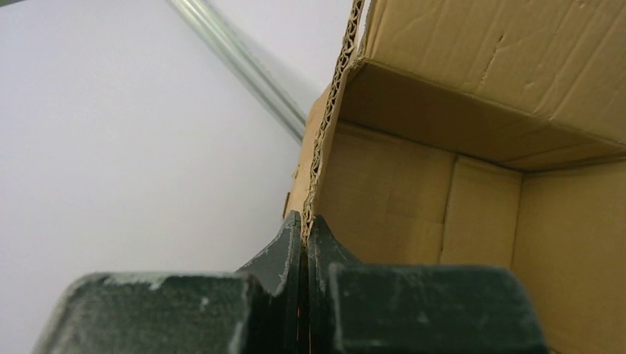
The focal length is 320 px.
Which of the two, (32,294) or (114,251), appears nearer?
(32,294)

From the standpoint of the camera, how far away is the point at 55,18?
33.1 centimetres

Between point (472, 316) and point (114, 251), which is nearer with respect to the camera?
point (472, 316)

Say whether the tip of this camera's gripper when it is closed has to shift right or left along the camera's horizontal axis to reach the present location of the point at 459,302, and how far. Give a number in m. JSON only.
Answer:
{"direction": "right", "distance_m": 0.018}

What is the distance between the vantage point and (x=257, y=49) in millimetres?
442

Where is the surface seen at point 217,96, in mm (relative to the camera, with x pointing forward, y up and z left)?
(427, 108, 128)

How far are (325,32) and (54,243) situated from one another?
373mm

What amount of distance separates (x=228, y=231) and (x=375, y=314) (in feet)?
1.253

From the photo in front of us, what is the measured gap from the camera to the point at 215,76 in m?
0.432

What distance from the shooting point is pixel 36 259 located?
0.281 meters

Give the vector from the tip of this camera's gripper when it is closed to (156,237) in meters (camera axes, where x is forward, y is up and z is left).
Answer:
(0.195, -0.046, 0.166)

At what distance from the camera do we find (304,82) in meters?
0.448

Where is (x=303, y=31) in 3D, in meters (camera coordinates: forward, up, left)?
(0.409, 0.188, 0.012)

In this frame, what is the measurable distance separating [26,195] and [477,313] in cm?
37.5

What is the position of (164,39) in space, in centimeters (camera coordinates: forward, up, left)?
(39.8, 17.4, 18.6)

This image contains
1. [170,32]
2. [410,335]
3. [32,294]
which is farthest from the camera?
[170,32]

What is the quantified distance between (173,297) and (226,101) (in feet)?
1.411

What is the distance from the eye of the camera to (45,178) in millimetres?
296

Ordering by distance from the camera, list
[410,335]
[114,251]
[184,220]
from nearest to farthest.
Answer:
1. [410,335]
2. [114,251]
3. [184,220]

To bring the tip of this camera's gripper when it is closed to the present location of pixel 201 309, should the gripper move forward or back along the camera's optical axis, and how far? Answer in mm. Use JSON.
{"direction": "back", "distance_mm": 118}

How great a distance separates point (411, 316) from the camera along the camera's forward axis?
0.031 meters

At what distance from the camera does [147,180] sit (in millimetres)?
352

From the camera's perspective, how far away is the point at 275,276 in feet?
0.251

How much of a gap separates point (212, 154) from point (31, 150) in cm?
17.5

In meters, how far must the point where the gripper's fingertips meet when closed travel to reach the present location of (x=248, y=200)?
0.282

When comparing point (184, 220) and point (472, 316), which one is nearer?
point (472, 316)

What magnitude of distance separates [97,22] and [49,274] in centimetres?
27.1
